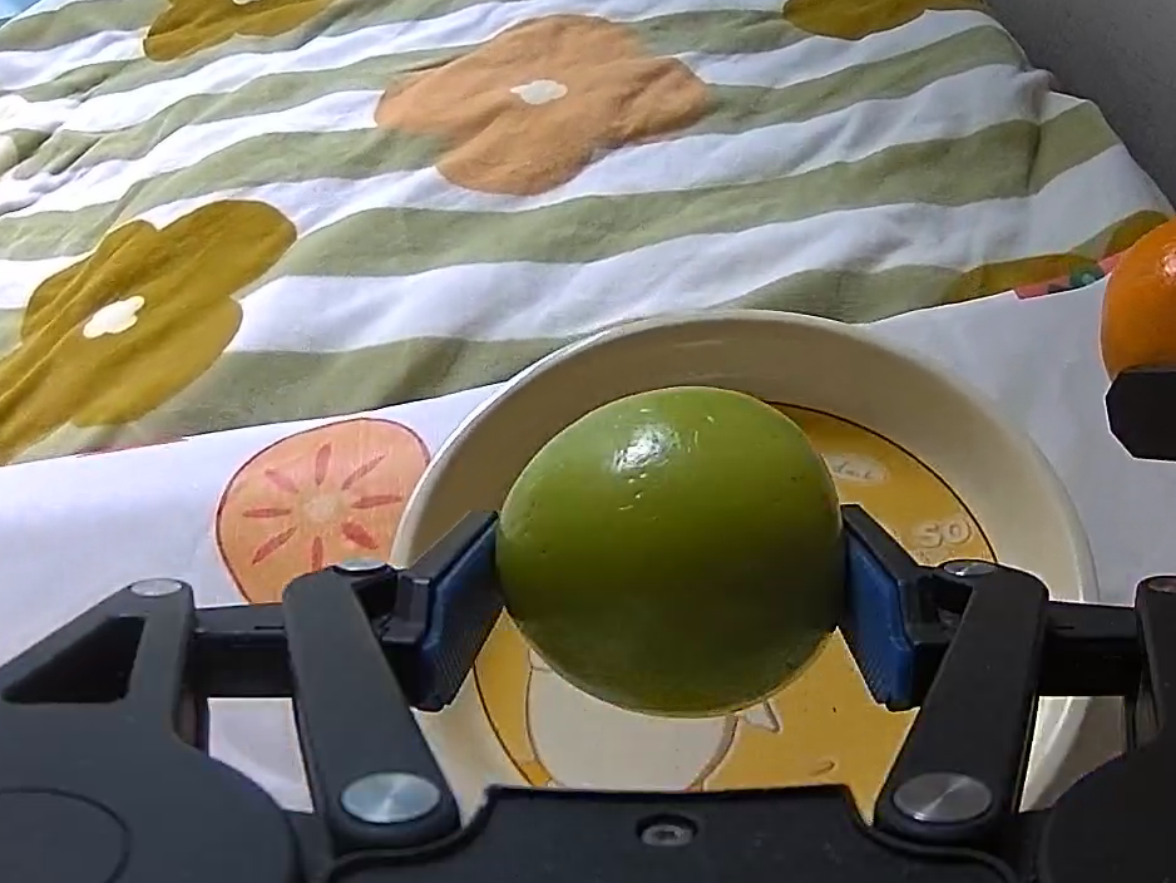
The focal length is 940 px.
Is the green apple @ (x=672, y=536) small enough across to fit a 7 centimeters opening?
yes
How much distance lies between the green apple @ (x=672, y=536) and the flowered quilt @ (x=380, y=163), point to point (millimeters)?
695 millimeters
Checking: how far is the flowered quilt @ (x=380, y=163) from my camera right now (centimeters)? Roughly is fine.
75 centimeters
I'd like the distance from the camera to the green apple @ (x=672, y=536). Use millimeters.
120 millimeters
